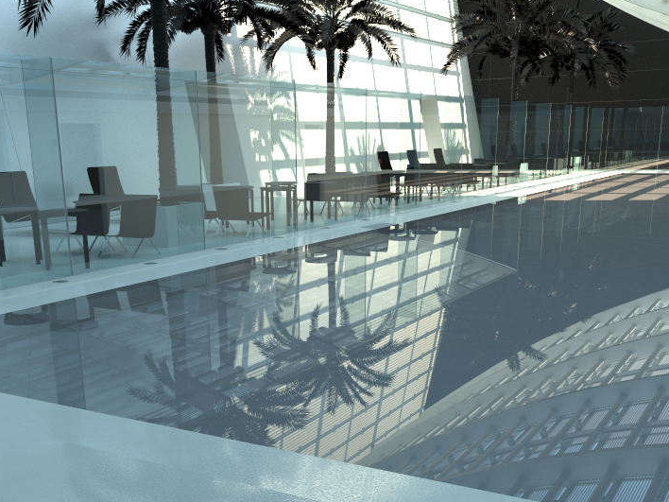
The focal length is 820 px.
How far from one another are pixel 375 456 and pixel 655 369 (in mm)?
2768

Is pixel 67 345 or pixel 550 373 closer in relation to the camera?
pixel 550 373

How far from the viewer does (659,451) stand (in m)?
4.52

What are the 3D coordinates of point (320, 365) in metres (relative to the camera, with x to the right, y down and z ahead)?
(-0.10, 0.88, 6.35)

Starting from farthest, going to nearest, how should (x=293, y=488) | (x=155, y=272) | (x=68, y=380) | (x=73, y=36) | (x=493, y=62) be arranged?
(x=493, y=62) > (x=73, y=36) > (x=155, y=272) > (x=68, y=380) > (x=293, y=488)

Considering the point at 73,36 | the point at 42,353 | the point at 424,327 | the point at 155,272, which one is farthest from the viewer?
the point at 73,36

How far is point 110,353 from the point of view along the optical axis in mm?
6788

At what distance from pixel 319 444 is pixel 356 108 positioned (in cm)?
1336

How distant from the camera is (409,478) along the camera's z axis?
413 centimetres

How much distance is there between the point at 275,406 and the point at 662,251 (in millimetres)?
8846

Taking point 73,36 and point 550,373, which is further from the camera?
point 73,36

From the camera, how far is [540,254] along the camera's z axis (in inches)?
486

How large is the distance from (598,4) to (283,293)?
34474 mm

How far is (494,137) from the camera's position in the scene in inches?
988

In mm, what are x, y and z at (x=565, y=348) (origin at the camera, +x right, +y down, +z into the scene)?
(1892, 802, 6822)

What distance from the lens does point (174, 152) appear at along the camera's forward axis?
1239 cm

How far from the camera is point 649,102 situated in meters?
39.0

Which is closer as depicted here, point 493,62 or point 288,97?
point 288,97

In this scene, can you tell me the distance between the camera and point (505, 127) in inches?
1018

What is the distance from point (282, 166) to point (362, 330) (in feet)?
25.8

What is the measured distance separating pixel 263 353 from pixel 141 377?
3.67 ft

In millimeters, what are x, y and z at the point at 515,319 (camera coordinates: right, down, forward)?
(1725, 656, 7969)

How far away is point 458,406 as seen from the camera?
5330 millimetres
